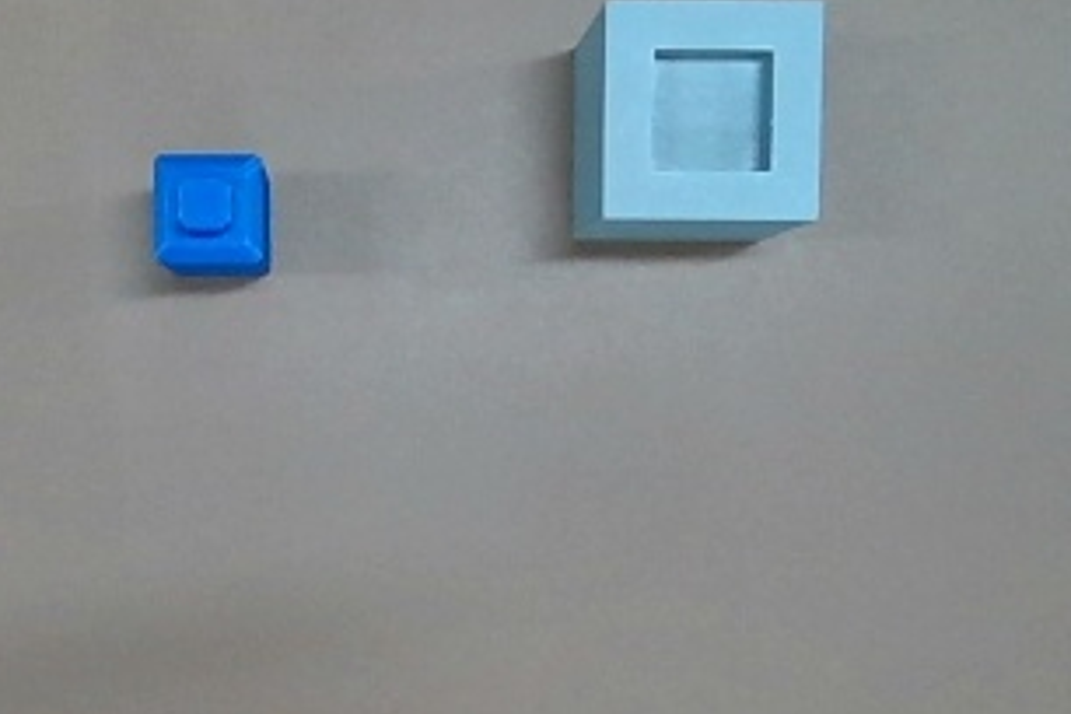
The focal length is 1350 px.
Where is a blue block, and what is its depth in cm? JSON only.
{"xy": [698, 89], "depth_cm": 55.9}
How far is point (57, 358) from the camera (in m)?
0.64
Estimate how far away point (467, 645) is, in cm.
65.0
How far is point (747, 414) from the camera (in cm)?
64.2
